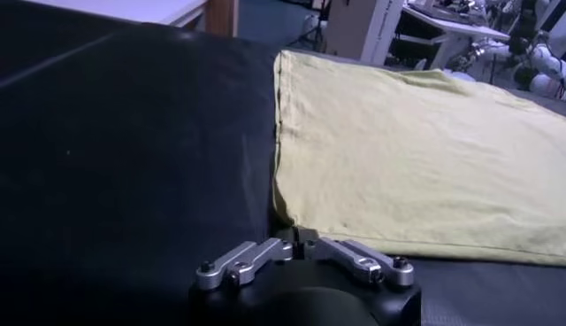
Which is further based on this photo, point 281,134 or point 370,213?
point 281,134

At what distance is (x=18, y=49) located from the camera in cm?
41.8

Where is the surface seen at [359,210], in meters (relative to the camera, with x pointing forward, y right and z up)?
(0.268, 0.070, -0.043)

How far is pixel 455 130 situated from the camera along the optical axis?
436mm

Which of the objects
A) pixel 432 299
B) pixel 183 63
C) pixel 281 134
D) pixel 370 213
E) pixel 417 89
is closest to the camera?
pixel 432 299

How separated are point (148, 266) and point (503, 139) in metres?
0.512

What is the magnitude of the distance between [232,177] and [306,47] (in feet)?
11.605

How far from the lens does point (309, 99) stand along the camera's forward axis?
0.438m

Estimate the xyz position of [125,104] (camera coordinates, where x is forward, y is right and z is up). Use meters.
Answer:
(0.351, -0.192, 0.072)

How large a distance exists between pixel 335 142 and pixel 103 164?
0.815 feet

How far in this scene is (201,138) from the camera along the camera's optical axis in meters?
0.322

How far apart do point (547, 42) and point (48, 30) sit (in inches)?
77.53

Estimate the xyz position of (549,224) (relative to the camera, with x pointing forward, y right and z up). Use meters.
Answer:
(0.293, 0.271, -0.061)

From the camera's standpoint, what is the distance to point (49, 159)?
25.9cm

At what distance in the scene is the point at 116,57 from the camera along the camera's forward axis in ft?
1.494

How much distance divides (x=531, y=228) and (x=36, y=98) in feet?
1.789

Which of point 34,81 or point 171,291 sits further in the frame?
point 34,81

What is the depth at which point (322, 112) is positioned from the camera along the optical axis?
41.3cm

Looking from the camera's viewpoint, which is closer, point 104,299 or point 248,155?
point 104,299

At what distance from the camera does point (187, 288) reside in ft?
0.625

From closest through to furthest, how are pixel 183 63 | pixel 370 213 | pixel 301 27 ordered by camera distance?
pixel 370 213 < pixel 183 63 < pixel 301 27

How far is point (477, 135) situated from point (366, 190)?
10.40 inches

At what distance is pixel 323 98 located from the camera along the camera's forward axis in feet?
1.471
